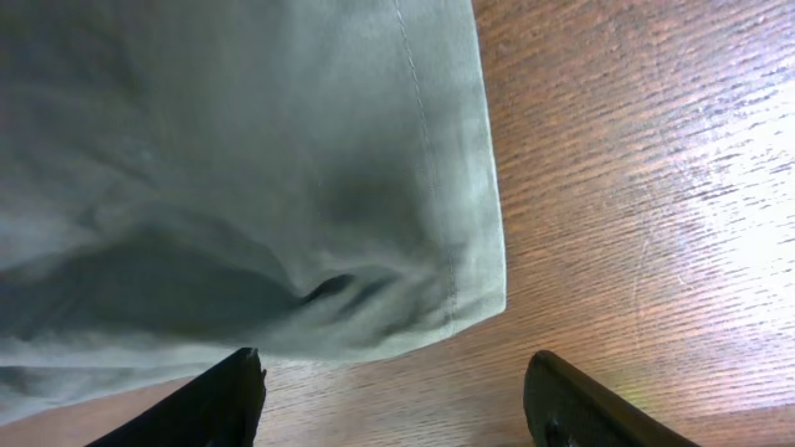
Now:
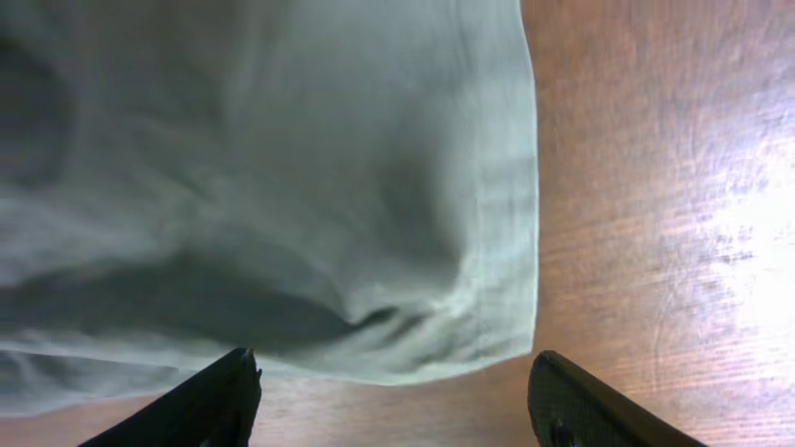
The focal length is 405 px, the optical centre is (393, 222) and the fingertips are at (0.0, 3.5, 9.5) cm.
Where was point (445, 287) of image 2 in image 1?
[399, 253]
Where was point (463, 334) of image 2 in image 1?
[429, 298]
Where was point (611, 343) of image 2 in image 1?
[588, 300]
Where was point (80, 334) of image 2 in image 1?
[14, 340]
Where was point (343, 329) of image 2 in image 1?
[292, 304]
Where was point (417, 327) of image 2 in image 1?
[377, 295]
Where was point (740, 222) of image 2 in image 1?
[717, 152]
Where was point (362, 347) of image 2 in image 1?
[315, 321]
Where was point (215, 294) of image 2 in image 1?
[154, 284]
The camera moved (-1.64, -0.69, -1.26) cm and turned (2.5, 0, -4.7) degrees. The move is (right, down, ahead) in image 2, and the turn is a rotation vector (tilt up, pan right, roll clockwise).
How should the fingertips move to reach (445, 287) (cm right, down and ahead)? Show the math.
Match in image 1: (399, 253)
Lens distortion: small
Corrected for the turn = (399, 253) rotated by (-2.5, 0, 4.7) degrees = (396, 271)
Disparity in x = 396 − 445 = -49 px
Pixels from centre = 396 − 393 = 3 px
Depth = (focal length × move right − pixels from centre × move ahead) / disparity = (405 × (-1.64) − 3 × (-1.26)) / (-49) = (-664.2 − (-3.78)) / (-49) = -660.42 / (-49) = 13.5 cm
Right of the camera = (x − centre x) × depth / focal length = (445 − 393) × 13.5 / 405 = 1.7 cm
Down from the camera = (y − centre y) × depth / focal length = (287 − 222) × 13.5 / 405 = 2.2 cm
Offset = (right, down, depth) − fingertips = (1.7, 2.2, 13.5) − (0.0, 3.5, 9.5) = (1.7, -1.3, 4.0) cm
Between the fingers? no
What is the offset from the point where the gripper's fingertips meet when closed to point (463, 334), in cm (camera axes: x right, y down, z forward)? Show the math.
Match in image 1: (429, 298)
Lens distortion: small
Corrected for the turn = (429, 298) rotated by (-2.5, 0, 4.7) degrees = (422, 319)
Disparity in x = 422 − 463 = -41 px
Pixels from centre = 422 − 393 = 29 px
Depth = (focal length × move right − pixels from centre × move ahead) / disparity = (405 × (-1.64) − 29 × (-1.26)) / (-41) = (-664.2 − (-36.54)) / (-41) = -627.66 / (-41) = 15.3 cm
Right of the camera = (x − centre x) × depth / focal length = (463 − 393) × 15.3 / 405 = 2.6 cm
Down from the camera = (y − centre y) × depth / focal length = (334 − 222) × 15.3 / 405 = 4.2 cm
Offset = (right, down, depth) − fingertips = (2.6, 4.2, 15.3) − (0.0, 3.5, 9.5) = (2.6, 0.7, 5.8) cm
Between the fingers? no
